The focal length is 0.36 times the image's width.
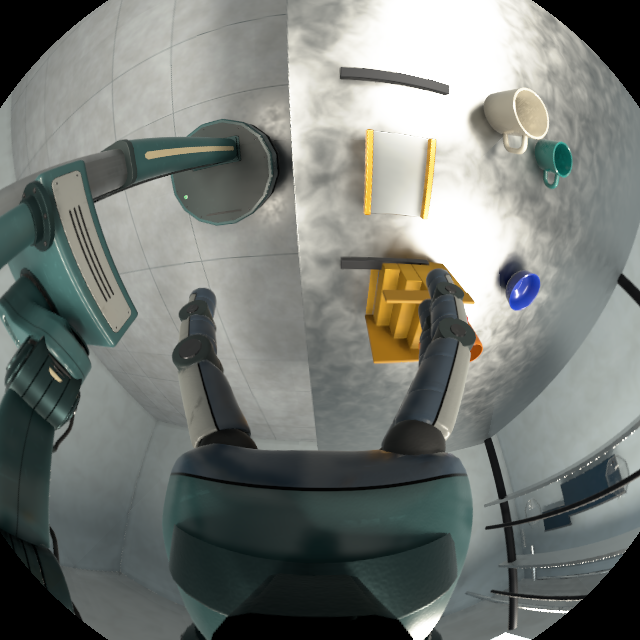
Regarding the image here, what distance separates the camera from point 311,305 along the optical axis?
510mm

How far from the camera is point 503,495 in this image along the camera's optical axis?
0.914m

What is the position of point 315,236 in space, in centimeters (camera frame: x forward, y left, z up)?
(40.6, 0.8, 15.3)

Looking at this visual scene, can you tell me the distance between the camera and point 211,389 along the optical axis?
0.065m

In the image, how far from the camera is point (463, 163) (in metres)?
0.290

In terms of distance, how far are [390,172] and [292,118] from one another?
18.0 centimetres

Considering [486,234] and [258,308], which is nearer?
[486,234]

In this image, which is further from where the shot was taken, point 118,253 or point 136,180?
point 118,253

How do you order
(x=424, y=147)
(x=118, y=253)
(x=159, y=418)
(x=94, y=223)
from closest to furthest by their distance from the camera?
(x=94, y=223) < (x=424, y=147) < (x=118, y=253) < (x=159, y=418)

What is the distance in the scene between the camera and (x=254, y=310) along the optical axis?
5.406 ft

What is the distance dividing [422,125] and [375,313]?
0.391m

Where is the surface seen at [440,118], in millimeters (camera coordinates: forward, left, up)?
(243, -201, 336)

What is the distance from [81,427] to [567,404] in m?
6.509

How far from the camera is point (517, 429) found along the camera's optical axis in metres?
2.518

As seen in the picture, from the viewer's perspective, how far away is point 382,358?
42.2cm

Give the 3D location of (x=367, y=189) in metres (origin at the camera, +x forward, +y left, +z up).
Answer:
(0.309, -0.072, 0.199)

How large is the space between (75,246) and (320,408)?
0.839 meters

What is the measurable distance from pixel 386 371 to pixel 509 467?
426.5 centimetres

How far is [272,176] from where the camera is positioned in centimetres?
85.4

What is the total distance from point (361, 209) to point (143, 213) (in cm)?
154.7

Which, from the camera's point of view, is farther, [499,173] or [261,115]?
[261,115]

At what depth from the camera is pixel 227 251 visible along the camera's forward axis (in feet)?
4.393

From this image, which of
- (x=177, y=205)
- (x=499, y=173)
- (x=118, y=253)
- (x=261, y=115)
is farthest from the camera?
(x=118, y=253)
